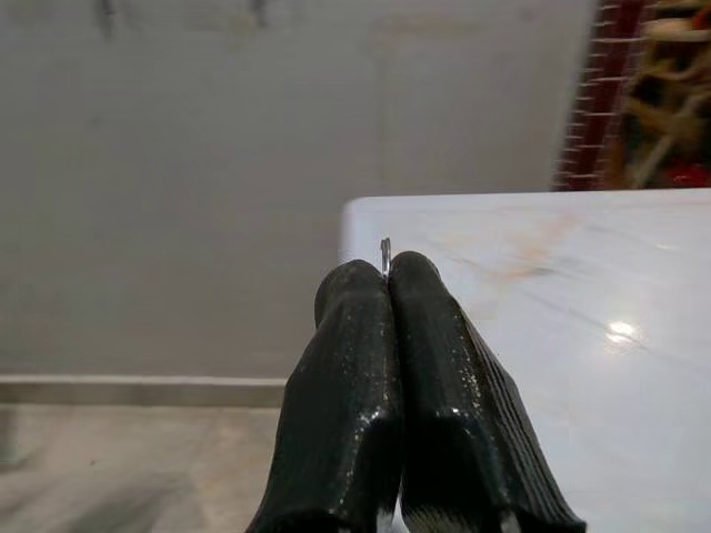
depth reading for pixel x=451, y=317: 0.071 m
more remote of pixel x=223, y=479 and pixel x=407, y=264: pixel x=223, y=479
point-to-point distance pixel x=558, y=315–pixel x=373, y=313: 0.238 m
